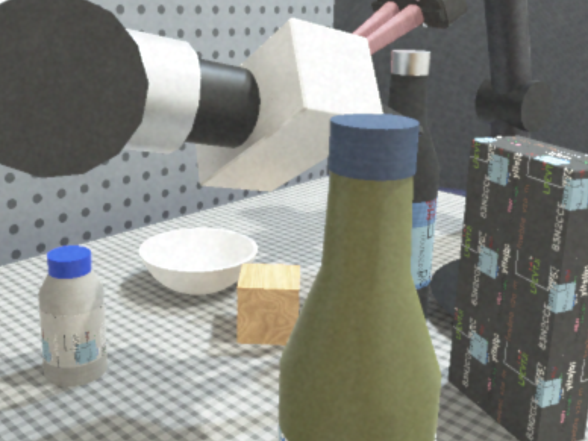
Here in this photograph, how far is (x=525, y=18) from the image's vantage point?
2.311ft

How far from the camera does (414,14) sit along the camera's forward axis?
60.3 cm

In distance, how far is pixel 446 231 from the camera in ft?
2.683

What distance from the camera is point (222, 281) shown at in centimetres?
60.4

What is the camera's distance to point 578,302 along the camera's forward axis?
1.320 ft

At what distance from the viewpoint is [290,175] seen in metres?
0.434

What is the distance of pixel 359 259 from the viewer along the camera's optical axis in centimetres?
22.5

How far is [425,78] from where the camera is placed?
51.9 cm

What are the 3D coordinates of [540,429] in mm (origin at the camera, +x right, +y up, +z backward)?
(151, -127, -423)

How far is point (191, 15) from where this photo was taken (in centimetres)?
84.7
